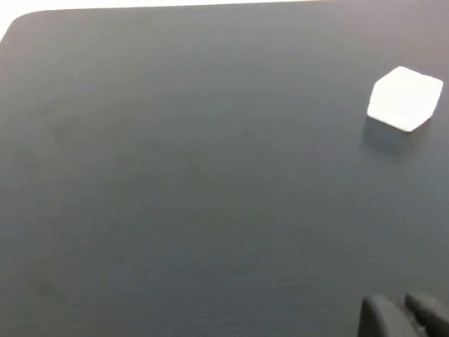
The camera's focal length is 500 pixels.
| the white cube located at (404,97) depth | 352 millimetres |
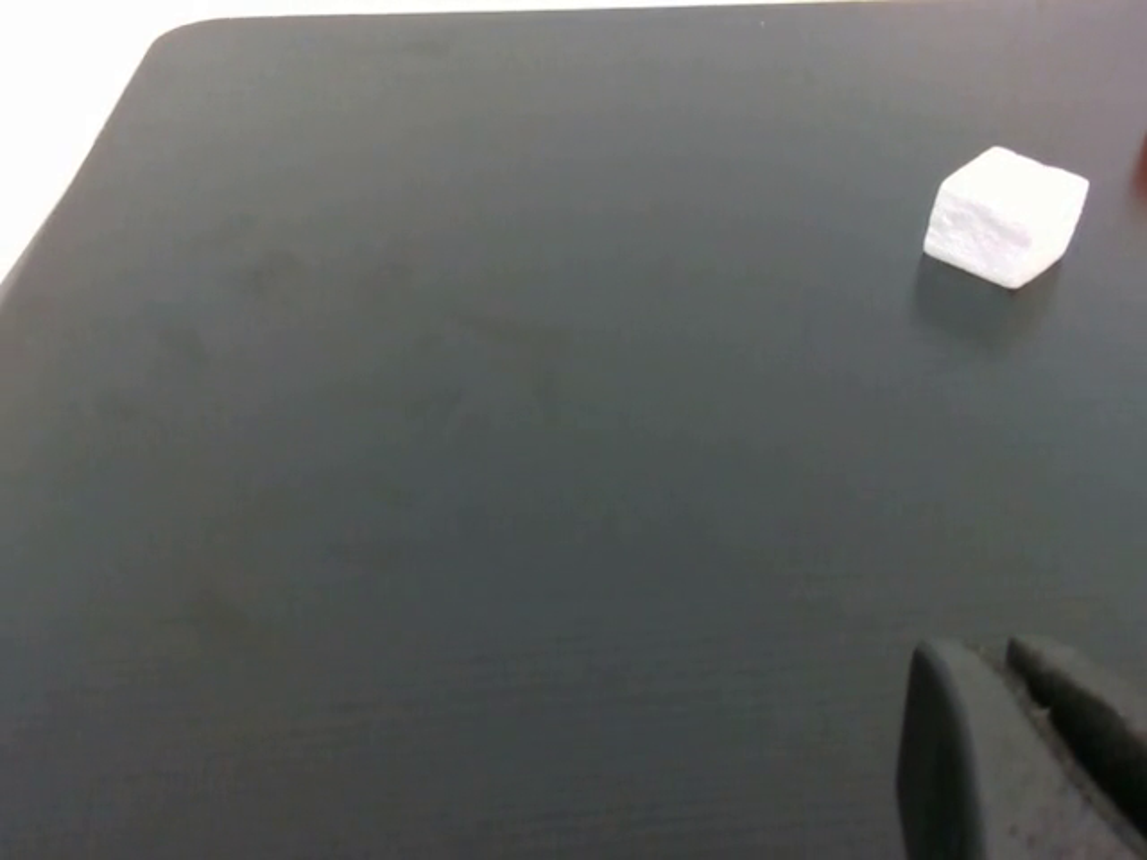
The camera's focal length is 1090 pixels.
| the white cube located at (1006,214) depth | 351 millimetres |
